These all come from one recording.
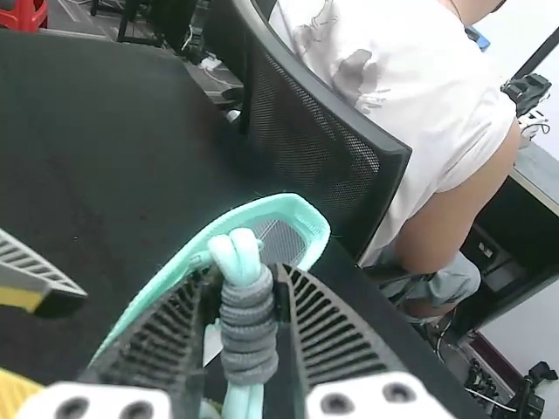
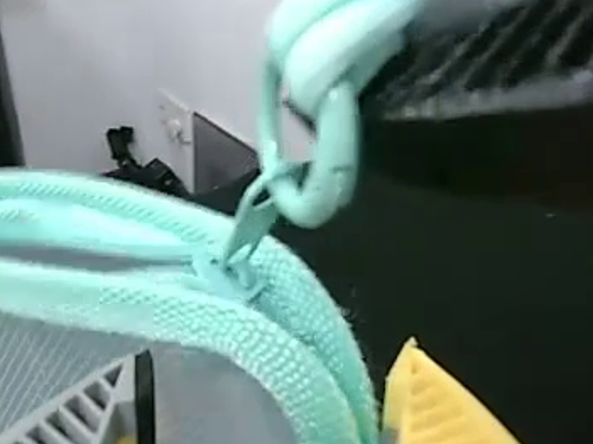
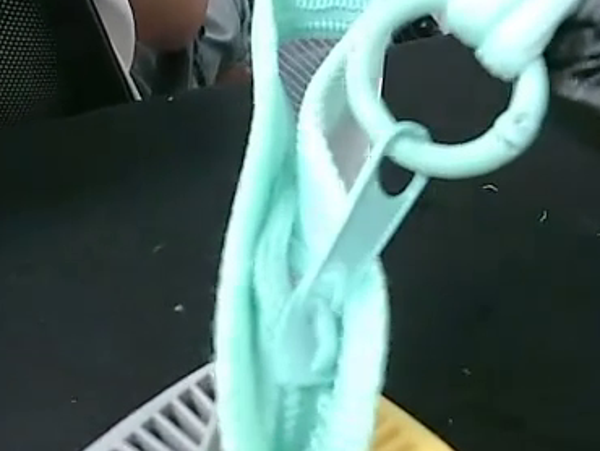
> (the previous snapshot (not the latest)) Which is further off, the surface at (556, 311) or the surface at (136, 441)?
the surface at (556, 311)
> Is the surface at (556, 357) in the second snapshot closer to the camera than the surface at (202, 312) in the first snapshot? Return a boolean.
false
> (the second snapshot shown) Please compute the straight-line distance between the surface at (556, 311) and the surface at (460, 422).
around 36.6 cm
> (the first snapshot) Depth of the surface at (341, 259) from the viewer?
around 48.4 cm
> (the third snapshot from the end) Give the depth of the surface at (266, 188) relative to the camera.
around 51.0 cm
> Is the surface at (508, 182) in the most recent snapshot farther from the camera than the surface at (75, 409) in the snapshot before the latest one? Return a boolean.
true
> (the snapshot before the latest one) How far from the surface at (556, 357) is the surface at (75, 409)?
around 36.0 cm
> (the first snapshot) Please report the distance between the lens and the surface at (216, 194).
around 46.1 cm
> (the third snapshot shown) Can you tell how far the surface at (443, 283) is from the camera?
around 37.5 cm
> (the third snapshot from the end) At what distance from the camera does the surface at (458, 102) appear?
around 47.4 cm
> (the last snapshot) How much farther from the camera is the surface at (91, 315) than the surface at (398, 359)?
around 6.2 cm
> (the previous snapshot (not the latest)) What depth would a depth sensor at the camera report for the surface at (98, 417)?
around 11.1 cm
